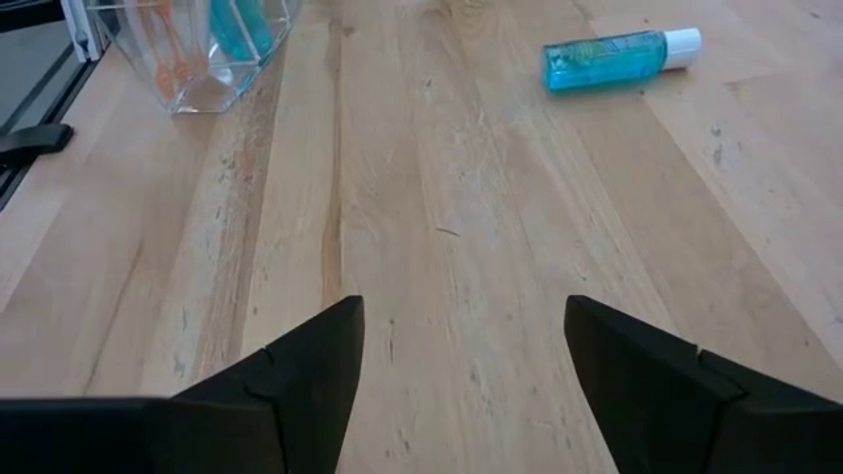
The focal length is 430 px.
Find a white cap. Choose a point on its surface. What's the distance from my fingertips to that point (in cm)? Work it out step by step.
Where the fingertips would meet: at (465, 310), depth ~ 10.9 cm
White cap: at (682, 49), depth ~ 25.5 cm
Forward = object depth - fingertip depth = 25.5 - 10.9 = 14.6 cm
Right of the fingertips ~ 14.7 cm
Down from the fingertips ~ -13.4 cm
Straight-line distance = sqrt(forward**2 + right**2 + down**2) = sqrt(14.6**2 + 14.7**2 + (-13.4)**2) = 24.7 cm
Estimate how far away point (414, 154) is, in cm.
25.7
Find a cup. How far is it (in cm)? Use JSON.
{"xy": [196, 59], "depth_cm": 30.4}
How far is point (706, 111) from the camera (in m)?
0.24
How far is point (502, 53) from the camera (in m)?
0.31
